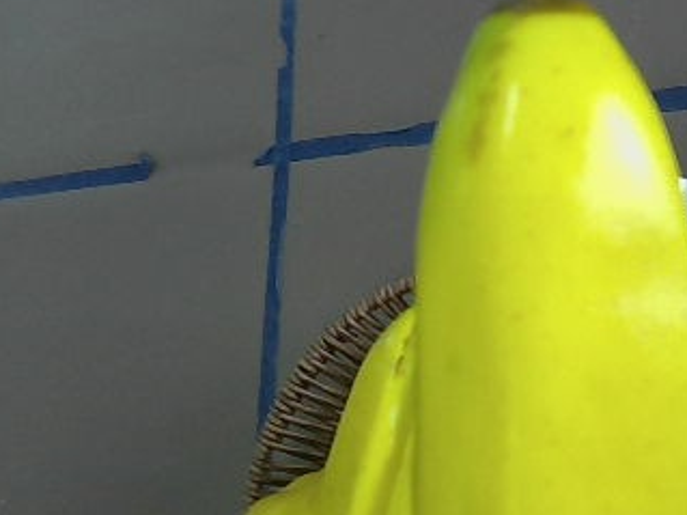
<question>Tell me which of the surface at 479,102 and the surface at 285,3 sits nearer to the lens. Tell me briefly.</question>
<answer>Should be the surface at 479,102.</answer>
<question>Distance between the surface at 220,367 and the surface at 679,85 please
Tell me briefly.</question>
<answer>It's about 257 mm.</answer>
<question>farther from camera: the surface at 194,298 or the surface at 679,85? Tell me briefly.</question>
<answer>The surface at 194,298 is the more distant one.</answer>
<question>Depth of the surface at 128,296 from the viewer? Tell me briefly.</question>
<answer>Estimated at 545 mm.</answer>
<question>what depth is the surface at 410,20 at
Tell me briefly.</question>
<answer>Around 472 mm.</answer>
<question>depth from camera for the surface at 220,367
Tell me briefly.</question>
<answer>Looks like 502 mm.</answer>
